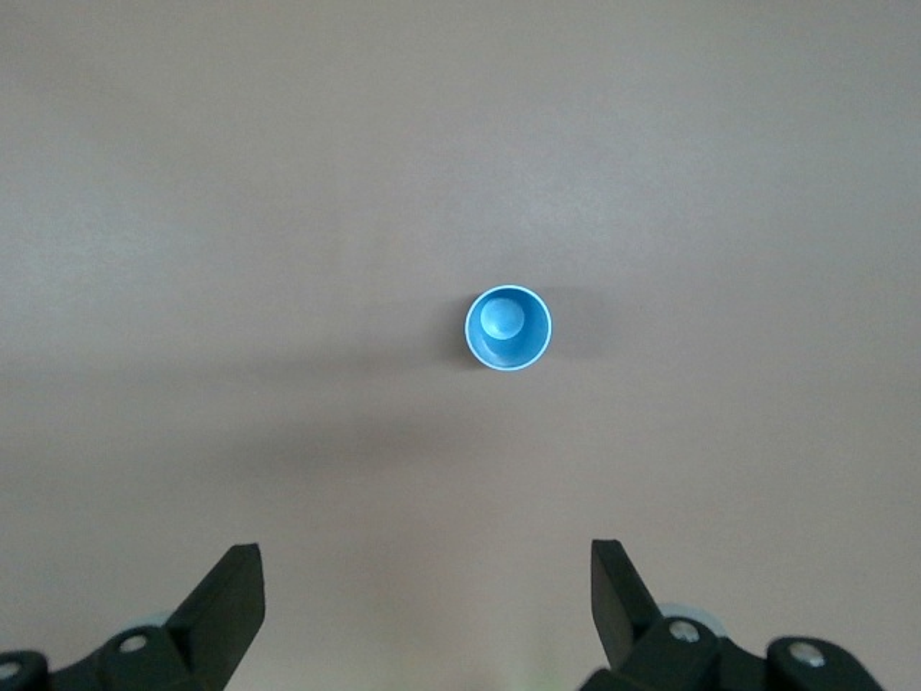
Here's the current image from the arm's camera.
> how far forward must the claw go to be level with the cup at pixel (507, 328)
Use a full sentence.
Measured along the approach axis, the fingertips are short of the cup at pixel (507, 328) by 0.433 metres.
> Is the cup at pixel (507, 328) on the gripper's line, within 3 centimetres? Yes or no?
No.
